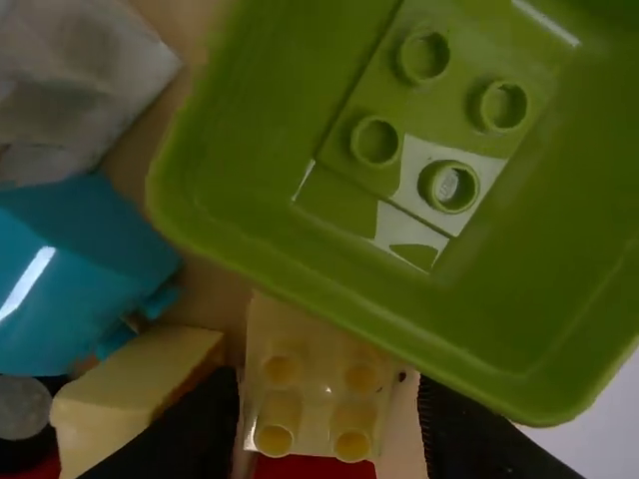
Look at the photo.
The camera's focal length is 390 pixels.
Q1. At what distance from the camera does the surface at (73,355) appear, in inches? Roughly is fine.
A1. I'd estimate 3 inches.

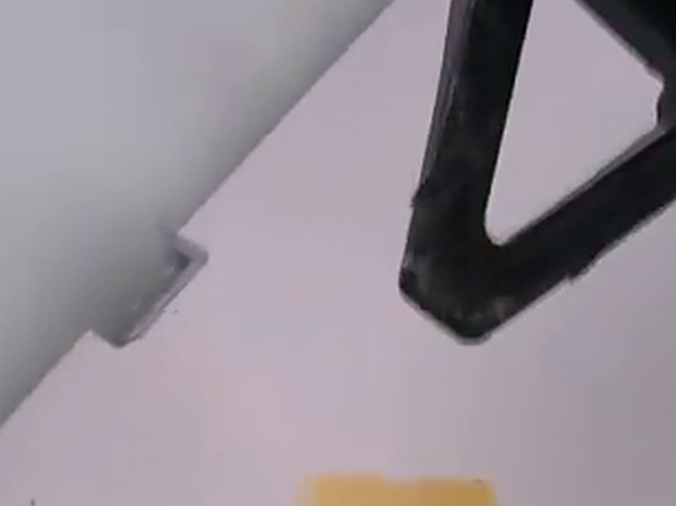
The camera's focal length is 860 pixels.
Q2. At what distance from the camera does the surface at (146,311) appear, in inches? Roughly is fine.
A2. I'd estimate 17 inches.

